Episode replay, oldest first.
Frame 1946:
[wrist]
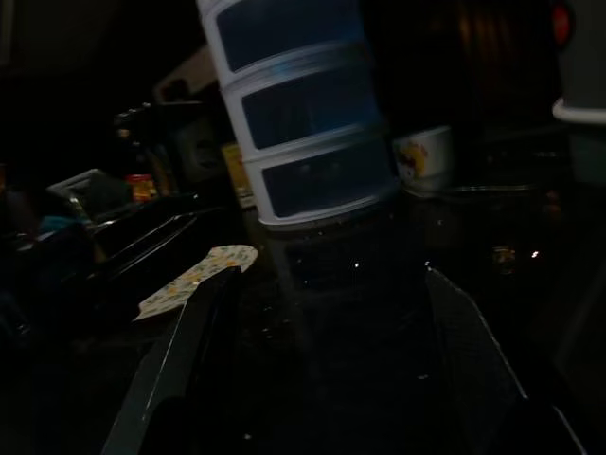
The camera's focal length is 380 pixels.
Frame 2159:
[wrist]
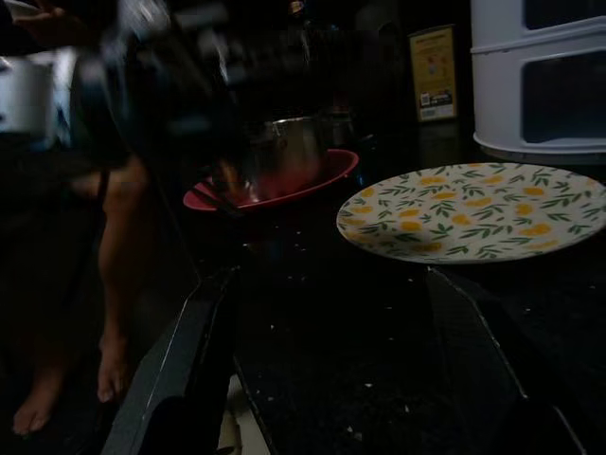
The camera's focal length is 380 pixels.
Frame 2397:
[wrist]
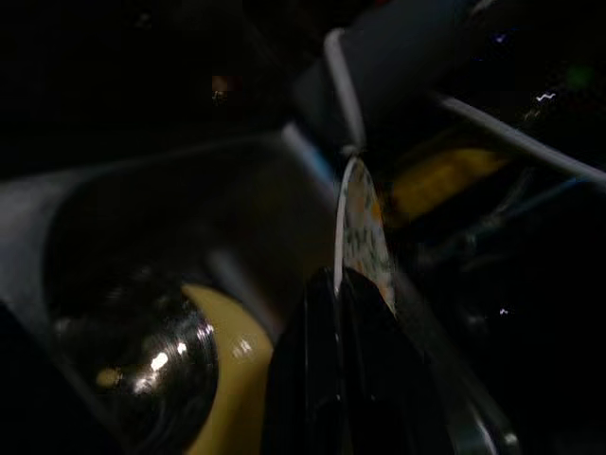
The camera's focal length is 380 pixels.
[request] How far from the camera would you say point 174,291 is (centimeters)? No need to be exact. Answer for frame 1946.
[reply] 39
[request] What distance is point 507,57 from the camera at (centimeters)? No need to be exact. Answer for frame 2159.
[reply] 39
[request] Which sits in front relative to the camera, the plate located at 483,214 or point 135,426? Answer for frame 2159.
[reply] point 135,426
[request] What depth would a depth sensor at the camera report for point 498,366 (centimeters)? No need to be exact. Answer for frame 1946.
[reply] 7
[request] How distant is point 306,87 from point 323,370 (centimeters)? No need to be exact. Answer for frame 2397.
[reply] 42
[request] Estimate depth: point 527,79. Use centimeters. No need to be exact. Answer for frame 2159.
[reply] 38
